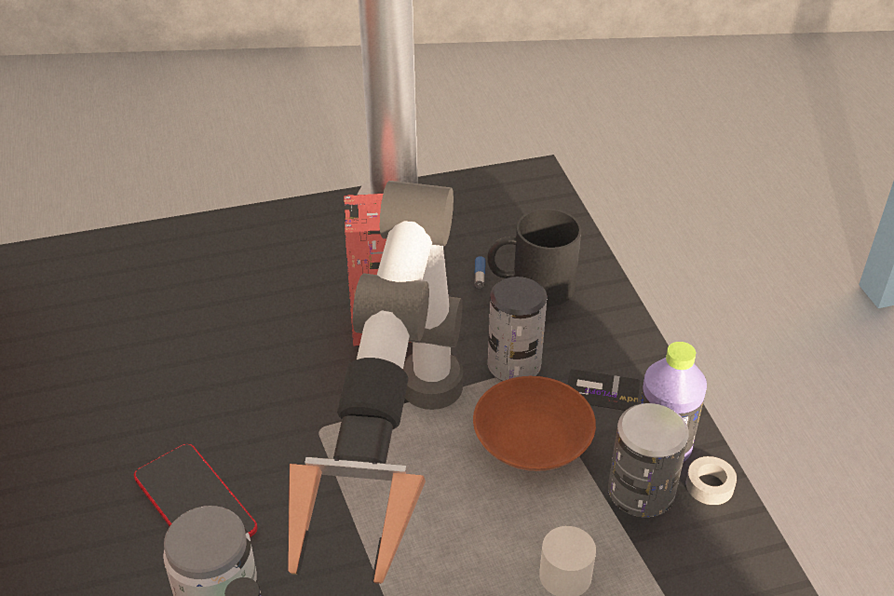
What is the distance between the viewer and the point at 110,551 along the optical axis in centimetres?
119.9

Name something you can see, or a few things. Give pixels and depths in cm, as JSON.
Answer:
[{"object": "bowl", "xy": [534, 423], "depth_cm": 132.8}, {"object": "battery", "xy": [480, 272], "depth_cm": 151.1}]

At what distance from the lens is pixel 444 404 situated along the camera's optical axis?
4.404 ft

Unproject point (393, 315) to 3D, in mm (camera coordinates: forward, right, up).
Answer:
(1047, -49, -16)

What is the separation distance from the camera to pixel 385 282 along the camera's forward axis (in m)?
1.060

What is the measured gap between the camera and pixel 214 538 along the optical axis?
3.508 ft

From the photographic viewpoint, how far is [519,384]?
134.4 cm

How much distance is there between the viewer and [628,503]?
1.223 meters

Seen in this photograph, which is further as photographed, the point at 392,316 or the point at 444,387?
the point at 444,387

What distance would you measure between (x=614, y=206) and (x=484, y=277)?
1.520 meters

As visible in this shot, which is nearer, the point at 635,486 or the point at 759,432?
the point at 635,486

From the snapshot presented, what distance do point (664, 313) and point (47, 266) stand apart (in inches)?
60.82

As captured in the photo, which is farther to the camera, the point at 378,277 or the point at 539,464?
the point at 539,464

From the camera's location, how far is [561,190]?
1.668 meters

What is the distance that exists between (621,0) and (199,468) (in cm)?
263.9

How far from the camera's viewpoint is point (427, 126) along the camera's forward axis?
323.6 centimetres

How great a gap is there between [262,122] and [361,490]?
2155 millimetres

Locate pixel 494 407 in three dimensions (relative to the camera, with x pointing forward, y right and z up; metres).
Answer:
(1.331, 0.056, -0.129)
